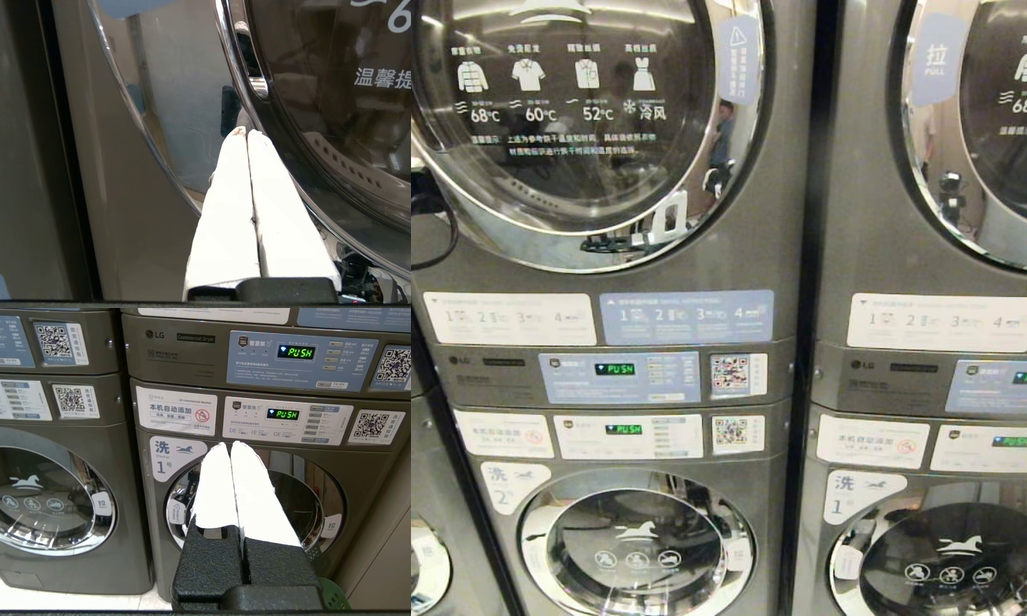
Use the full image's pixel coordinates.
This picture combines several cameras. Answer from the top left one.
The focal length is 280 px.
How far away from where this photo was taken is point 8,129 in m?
0.28

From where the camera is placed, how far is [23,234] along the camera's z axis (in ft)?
1.03

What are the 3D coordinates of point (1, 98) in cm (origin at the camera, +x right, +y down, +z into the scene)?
(-18.7, -5.1, 26.7)

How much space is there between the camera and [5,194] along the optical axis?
0.29 meters

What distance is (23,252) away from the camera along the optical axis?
321 mm

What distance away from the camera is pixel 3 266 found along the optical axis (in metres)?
0.32

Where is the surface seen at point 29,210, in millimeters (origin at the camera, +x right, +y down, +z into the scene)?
(-188, 61, 309)

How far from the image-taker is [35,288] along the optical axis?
339 millimetres

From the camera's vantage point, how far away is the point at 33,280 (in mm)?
336

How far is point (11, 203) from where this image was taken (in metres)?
0.30

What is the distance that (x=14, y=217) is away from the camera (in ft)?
1.00
